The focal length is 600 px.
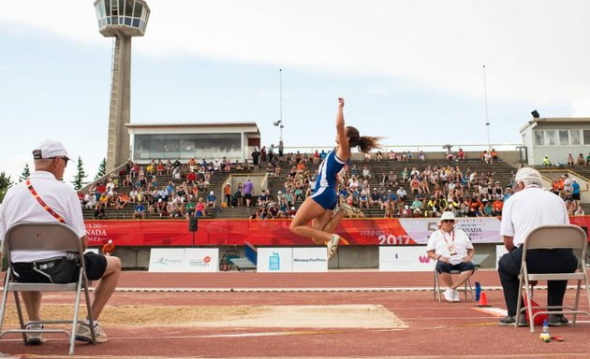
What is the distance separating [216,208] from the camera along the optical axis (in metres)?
29.8

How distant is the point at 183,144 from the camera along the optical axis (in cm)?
4069

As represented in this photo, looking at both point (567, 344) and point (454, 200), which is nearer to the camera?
point (567, 344)

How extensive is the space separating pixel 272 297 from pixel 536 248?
6802 mm

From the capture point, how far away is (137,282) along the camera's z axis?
18.1m

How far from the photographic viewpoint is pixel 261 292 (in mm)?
13742

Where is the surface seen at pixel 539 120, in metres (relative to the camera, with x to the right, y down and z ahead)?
(15.86, -3.85, 38.75)

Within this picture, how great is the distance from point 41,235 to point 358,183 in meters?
26.2

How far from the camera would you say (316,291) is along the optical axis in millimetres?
13680

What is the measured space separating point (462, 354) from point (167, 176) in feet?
106

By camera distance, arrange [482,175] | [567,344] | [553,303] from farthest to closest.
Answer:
[482,175], [553,303], [567,344]

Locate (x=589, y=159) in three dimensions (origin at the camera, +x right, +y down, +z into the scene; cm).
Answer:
(1834, -125, 3725)

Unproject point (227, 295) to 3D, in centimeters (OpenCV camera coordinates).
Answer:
(-145, 249, 1280)

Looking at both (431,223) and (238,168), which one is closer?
(431,223)

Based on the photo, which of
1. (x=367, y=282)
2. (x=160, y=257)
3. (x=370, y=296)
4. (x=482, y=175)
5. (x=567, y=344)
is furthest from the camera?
(x=482, y=175)

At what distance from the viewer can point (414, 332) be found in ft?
19.6

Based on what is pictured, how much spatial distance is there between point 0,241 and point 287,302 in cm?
581

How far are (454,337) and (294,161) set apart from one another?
105 feet

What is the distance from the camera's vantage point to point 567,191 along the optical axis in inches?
1136

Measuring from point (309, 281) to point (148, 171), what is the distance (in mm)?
21051

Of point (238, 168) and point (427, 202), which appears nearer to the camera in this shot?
point (427, 202)

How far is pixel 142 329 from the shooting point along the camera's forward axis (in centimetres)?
643

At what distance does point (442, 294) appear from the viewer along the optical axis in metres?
12.3
